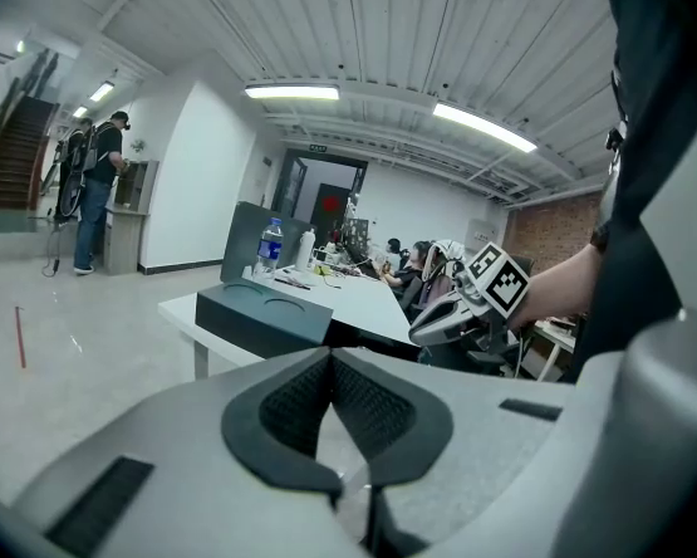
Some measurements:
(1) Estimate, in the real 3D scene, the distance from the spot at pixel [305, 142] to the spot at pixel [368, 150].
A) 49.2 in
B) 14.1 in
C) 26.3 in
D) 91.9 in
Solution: A
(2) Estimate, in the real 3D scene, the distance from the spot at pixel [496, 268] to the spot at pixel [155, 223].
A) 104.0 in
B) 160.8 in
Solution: A
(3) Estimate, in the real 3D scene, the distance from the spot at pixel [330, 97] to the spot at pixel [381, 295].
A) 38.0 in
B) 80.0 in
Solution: B
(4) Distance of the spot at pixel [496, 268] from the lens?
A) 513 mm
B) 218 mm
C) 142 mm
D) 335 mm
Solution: B
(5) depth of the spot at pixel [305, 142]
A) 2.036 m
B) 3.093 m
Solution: B
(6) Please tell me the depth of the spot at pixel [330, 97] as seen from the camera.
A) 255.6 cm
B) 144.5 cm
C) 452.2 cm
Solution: B
